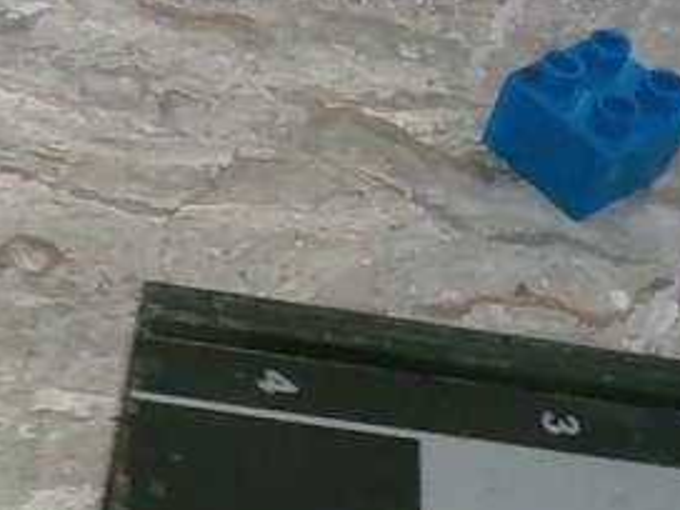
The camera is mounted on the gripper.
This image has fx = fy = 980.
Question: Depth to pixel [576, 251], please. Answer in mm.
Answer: approximately 225 mm

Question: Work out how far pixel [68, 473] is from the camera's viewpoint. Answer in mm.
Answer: approximately 162 mm

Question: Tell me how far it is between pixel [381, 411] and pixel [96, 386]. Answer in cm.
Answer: approximately 6.4 cm

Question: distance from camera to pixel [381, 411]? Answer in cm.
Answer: approximately 13.6 cm

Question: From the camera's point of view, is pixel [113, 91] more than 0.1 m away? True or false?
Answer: true

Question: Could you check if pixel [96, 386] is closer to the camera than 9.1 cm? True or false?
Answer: false

